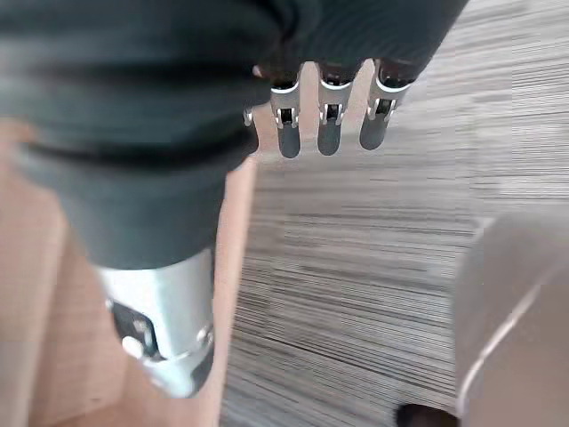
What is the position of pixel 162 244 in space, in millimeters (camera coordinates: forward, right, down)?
(76, -29, 5)

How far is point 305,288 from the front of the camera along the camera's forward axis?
0.639 m

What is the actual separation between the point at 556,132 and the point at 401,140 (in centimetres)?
24.1

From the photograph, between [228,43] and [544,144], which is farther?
[544,144]

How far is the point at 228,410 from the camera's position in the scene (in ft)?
2.427

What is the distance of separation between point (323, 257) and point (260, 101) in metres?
0.577

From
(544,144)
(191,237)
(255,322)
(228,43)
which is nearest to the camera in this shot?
(228,43)

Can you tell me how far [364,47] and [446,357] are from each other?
24.82 inches

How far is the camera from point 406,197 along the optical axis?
550mm

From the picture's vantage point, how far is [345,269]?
0.599 metres

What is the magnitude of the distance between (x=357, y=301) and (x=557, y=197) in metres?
0.376

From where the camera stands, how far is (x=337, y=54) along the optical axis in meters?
0.064

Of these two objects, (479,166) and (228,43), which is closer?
(228,43)

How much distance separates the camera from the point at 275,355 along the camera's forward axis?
0.677 m

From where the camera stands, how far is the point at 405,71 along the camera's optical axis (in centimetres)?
10.4

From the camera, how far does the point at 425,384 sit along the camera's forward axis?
540mm

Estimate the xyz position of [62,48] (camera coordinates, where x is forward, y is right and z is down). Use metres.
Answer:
(0.038, -0.028, -0.024)

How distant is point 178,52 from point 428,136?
23.81 inches

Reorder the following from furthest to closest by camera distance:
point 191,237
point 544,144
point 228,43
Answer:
point 544,144 > point 191,237 > point 228,43

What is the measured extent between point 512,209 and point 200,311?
59.3 centimetres

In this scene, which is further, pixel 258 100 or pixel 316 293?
pixel 316 293

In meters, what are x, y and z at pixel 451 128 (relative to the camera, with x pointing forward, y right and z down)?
(0.526, 0.336, -0.184)

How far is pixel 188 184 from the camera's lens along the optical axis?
70 mm
